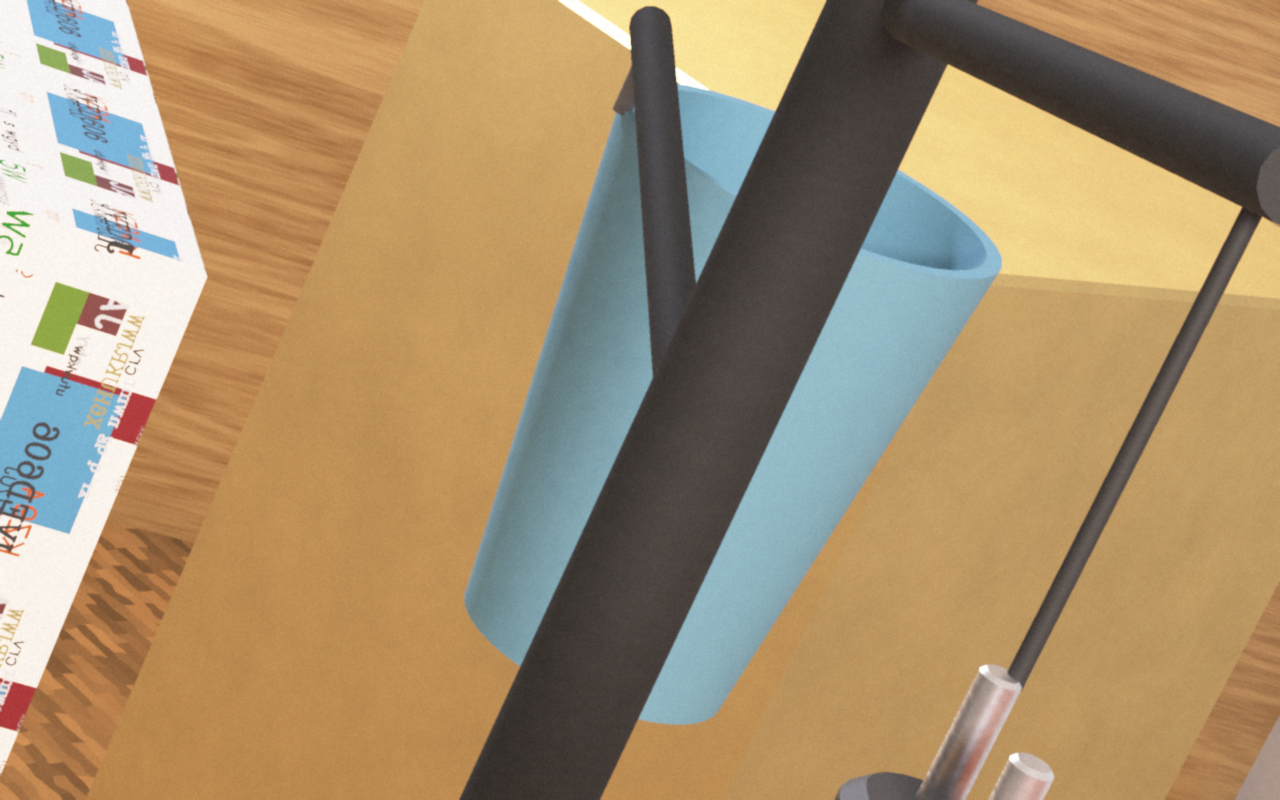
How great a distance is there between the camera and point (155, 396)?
0.60 metres

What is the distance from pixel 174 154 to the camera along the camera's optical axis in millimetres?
3526

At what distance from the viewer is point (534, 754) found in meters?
0.53

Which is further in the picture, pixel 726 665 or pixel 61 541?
pixel 726 665

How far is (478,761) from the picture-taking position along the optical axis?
0.53m

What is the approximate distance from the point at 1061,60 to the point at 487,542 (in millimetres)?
287

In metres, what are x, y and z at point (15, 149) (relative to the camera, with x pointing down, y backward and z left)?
(-0.040, -0.613, 0.100)

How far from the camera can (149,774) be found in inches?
76.02

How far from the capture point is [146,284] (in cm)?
59.7

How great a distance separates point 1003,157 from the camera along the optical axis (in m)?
1.84

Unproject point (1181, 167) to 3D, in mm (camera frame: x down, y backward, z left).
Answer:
(-22, -363, -51)

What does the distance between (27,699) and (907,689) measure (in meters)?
1.16

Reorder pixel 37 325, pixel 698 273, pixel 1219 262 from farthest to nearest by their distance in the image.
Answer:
1. pixel 698 273
2. pixel 37 325
3. pixel 1219 262

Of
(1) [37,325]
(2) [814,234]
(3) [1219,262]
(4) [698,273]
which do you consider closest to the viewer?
(3) [1219,262]

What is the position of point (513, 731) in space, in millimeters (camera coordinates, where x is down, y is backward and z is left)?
(45, -526, 17)

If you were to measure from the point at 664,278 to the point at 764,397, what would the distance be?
5.8 centimetres

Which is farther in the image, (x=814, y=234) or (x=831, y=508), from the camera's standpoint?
(x=831, y=508)

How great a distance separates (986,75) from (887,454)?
1.21 metres

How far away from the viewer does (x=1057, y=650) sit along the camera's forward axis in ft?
6.01

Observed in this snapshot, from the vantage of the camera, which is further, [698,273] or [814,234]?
[698,273]

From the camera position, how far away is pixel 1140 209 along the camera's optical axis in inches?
73.23

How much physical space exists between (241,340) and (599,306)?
3.00m

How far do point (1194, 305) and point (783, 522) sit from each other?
0.31 m
